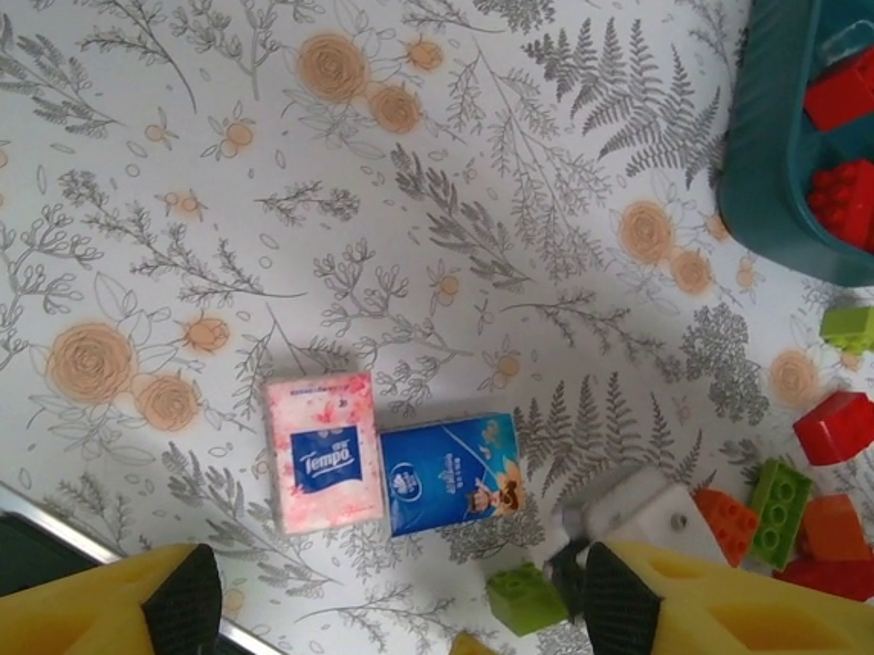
Copying the photo's arrangement of the orange brick at <831, 522> and the green brick at <526, 602> onto a shelf, which side would the green brick at <526, 602> occupy, left or right?
Answer:
Left.
Which would be the incorrect pick if the instruction was 'take the one on the right in this view', the orange brick at <831, 522> or the green brick at <526, 602>?
Answer:
The green brick.
Rotate this image 180 degrees: would the green brick at <526, 602> then appear lower than the small red plastic lego brick at <835, 431>?
Answer:
No.
If the gripper must move toward the small red plastic lego brick at <835, 431>, should it shift right or left in this view?
Answer:
Right.
Does dragging the small red plastic lego brick at <835, 431> leftward take it away from the middle of the image?
Answer:
No.
